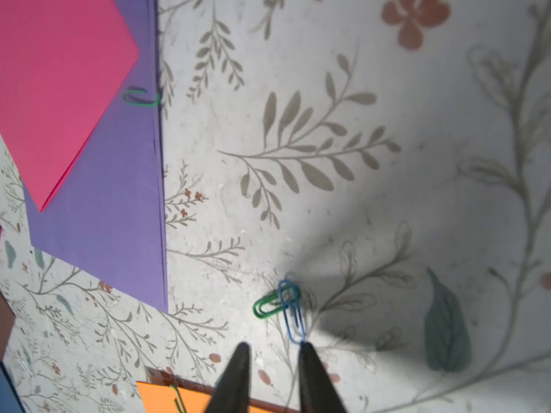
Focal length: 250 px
Question: which object is closer to the fingertips, the dark green paperclip at (179, 403) or the blue paperclip at (292, 304)? just the name please.
Answer: blue paperclip

Question: Hey, in this wrist-cam shot, is the blue paperclip at (292, 304) down or up from the green clip at (130, 90)?
Answer: down

Question: The green clip at (130, 90) is the target. Which way does the blue paperclip at (292, 304) have to move in the image to reach it, right or left?
Answer: left

Question: If the gripper moves 30 mm forward, will its fingertips overshoot the green clip at (130, 90)? True or false?
Answer: False

